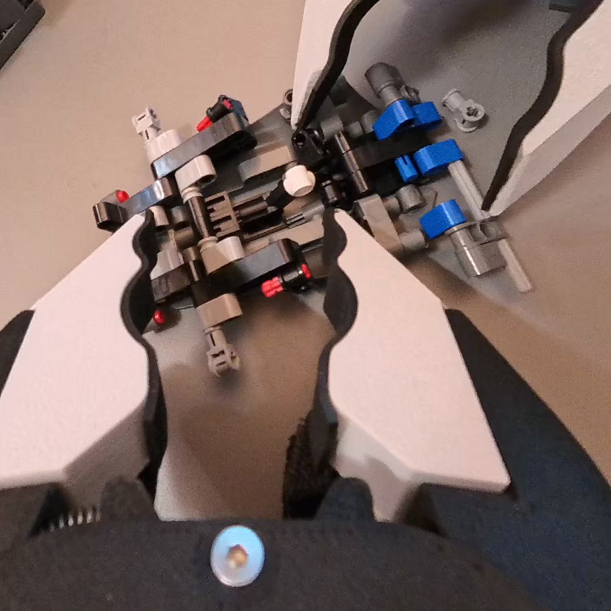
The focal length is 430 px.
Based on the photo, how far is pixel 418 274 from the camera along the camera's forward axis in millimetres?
157

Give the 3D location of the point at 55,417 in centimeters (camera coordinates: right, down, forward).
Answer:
(-4.1, 1.8, 6.6)

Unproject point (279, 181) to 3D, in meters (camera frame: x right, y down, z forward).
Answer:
(-0.010, -0.044, 0.146)

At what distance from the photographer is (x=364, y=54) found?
0.567 ft

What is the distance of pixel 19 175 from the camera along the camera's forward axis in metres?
0.167

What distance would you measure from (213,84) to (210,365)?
0.120m

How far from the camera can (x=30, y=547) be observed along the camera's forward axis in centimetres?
4.9

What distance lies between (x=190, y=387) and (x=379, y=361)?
0.090 meters

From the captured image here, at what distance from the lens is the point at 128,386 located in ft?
0.237

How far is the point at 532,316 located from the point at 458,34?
0.375 feet

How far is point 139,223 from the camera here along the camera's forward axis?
11.4cm

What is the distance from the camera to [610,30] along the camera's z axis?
105 millimetres

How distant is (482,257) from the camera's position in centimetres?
13.8

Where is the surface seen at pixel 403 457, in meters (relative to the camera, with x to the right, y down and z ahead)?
(0.013, 0.022, 0.069)

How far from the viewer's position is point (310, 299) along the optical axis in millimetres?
156
